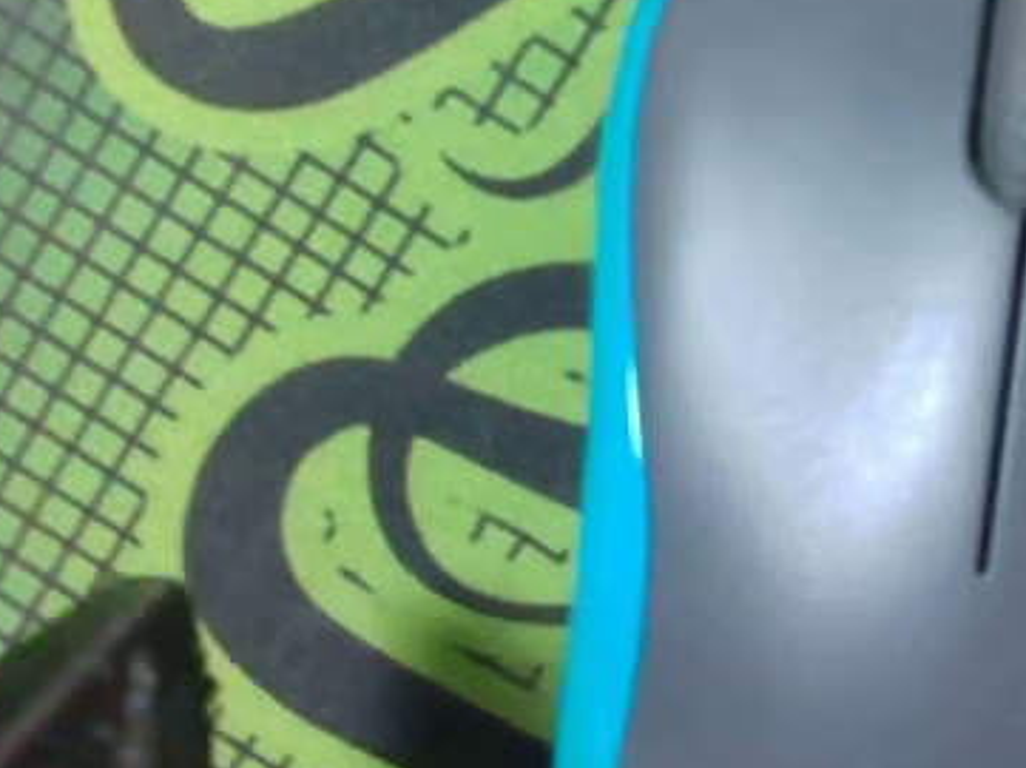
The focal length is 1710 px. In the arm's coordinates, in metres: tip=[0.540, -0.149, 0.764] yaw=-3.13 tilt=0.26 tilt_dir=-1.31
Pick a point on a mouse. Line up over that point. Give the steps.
Mouse: pixel (1018, 254)
Spot straight below the gripper: (837, 705)
Error right in the picture ~ 0.012 m
Error up in the picture ~ 0.033 m
Picture right, in the arm's axes = (cos(yaw), sin(yaw)) = (cos(-3.13), sin(-3.13)) = (-1.000, -0.012)
Picture up, in the arm's axes = (-sin(yaw), cos(yaw)) = (0.012, -1.000)
Move = error right * picture right + error up * picture up = 0.012 * (-1.000, -0.012) + 0.033 * (0.012, -1.000) = (-0.012, -0.033) m
New position = tip + move = (0.540, -0.149) + (-0.012, -0.033) = (0.528, -0.182) m
Length of the move = sqrt((-0.012)**2 + (-0.033)**2) = 0.035 m
Already lined up (within 0.02 m)? 0.035 >= 0.02, so no
